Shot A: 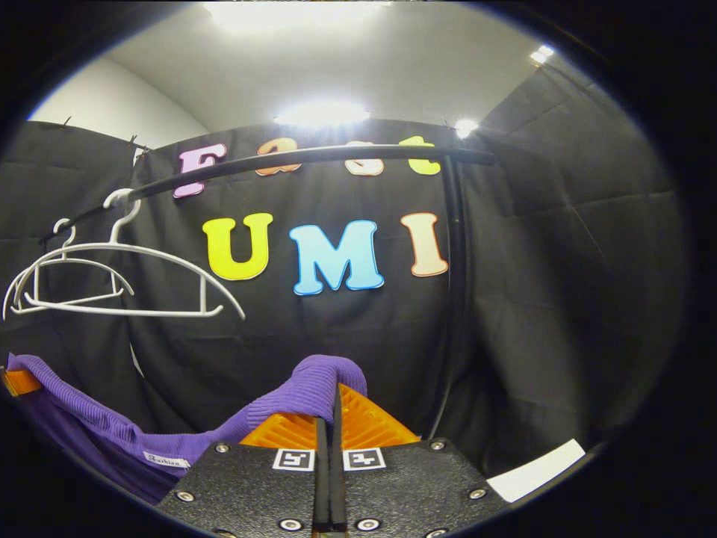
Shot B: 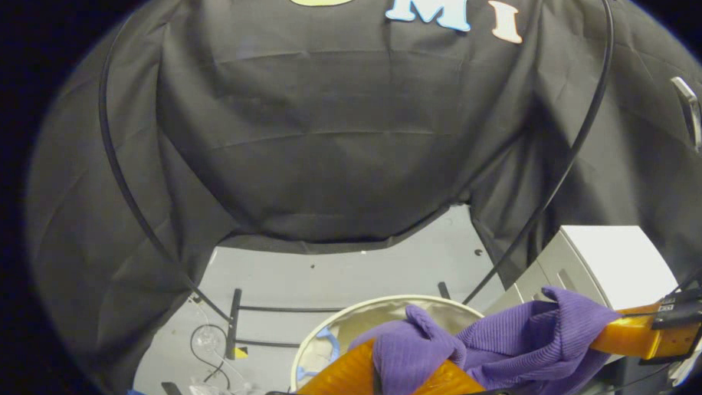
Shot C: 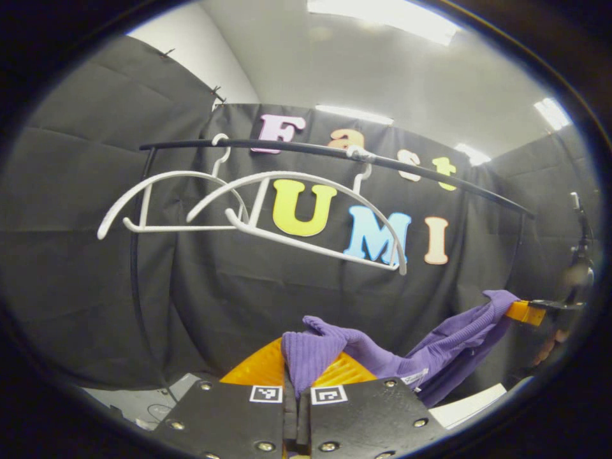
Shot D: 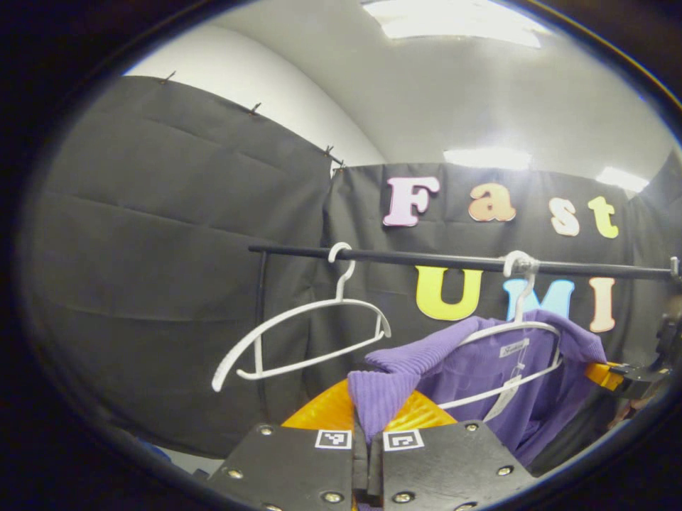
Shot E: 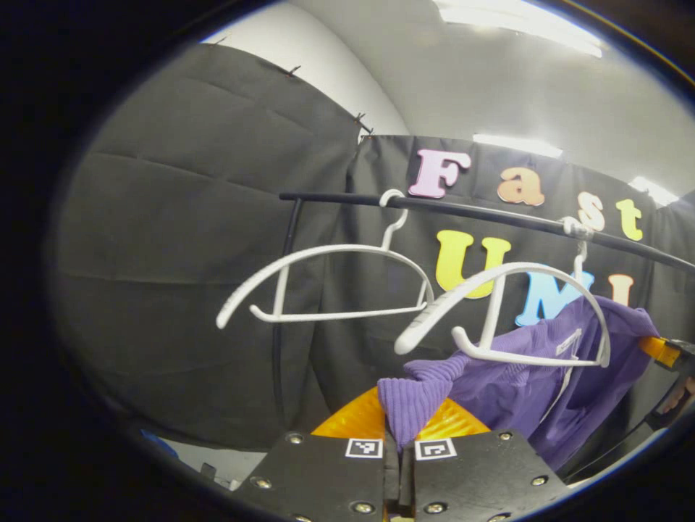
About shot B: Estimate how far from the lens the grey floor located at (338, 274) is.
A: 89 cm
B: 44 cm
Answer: A
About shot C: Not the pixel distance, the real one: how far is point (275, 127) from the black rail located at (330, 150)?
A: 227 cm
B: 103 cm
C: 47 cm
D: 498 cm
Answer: B
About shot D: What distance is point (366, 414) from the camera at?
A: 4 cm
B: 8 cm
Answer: B
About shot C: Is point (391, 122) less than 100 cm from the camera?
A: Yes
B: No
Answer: B
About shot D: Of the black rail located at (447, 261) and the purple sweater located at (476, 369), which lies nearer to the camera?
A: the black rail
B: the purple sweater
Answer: B
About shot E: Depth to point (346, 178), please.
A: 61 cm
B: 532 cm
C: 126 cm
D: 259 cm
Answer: C
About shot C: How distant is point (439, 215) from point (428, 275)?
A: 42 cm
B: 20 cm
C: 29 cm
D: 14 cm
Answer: A
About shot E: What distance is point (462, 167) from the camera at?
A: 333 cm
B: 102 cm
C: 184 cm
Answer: B
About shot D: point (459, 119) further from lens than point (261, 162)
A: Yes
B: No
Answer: A
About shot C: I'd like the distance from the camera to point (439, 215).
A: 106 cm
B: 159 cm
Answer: A
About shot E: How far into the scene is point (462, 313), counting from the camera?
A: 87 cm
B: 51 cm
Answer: A
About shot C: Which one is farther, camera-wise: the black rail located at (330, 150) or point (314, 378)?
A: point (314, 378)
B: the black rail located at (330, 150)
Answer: B
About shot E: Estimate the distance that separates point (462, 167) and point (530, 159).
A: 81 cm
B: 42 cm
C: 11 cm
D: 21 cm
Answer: B
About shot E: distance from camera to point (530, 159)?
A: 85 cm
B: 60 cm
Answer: A
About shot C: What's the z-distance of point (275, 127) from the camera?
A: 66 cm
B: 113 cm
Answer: B
